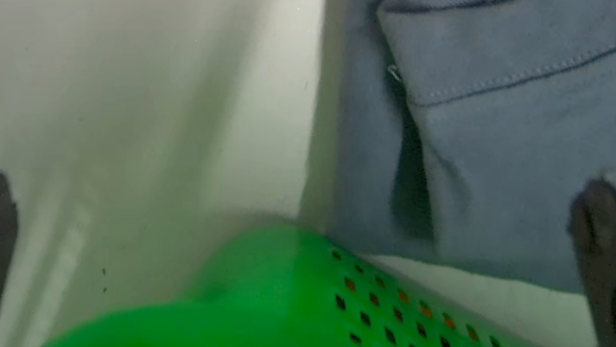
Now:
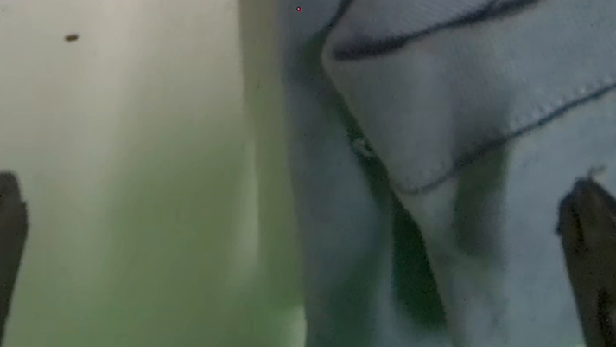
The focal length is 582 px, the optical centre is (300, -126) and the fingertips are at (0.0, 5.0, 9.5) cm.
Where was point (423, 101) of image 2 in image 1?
[435, 50]
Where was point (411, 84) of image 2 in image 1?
[430, 37]
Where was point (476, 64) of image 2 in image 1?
[472, 34]
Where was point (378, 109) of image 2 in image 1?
[407, 48]
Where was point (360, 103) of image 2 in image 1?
[396, 41]
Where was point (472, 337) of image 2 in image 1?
[444, 219]
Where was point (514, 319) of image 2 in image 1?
[476, 211]
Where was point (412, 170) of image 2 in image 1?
[423, 91]
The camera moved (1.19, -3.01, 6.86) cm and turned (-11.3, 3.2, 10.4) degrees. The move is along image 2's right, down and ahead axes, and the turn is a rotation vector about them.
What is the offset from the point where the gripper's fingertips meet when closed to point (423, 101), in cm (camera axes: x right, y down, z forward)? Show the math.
Match in image 1: (435, 50)
Lens distortion: small
With the camera's turn undone = (435, 50) rotated by (11.3, -3.2, -10.4) degrees = (415, -93)
Disparity in y = -93 - 101 = -194 px
Pixels from centre = -93 - (-126) = 33 px
Depth = (focal length * move down - pixels from centre * move ahead) / disparity = (582 * (-3.01) - 33 * 6.86) / (-194) = (-1751.82 - 226.38) / (-194) = -1978.2 / (-194) = 10.2 cm
Right of the camera: about 2.2 cm
Down from the camera: about 3.7 cm
Offset = (right, down, depth) - fingertips = (2.2, 3.7, 10.2) - (0.0, 5.0, 9.5) = (2.2, -1.3, 0.7) cm
Between the fingers? maybe
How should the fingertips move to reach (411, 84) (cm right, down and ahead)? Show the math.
Match in image 1: (430, 37)
Lens distortion: small
With the camera's turn undone = (430, 37) rotated by (11.3, -3.2, -10.4) degrees = (409, -104)
Disparity in y = -104 - 84 = -188 px
Pixels from centre = -104 - (-126) = 22 px
Depth = (focal length * move down - pixels from centre * move ahead) / disparity = (582 * (-3.01) - 22 * 6.86) / (-188) = (-1751.82 - 150.92) / (-188) = -1902.74 / (-188) = 10.1 cm
Right of the camera: about 1.9 cm
Down from the camera: about 3.4 cm
Offset = (right, down, depth) - fingertips = (1.9, 3.4, 10.1) - (0.0, 5.0, 9.5) = (1.9, -1.6, 0.6) cm
Between the fingers? maybe
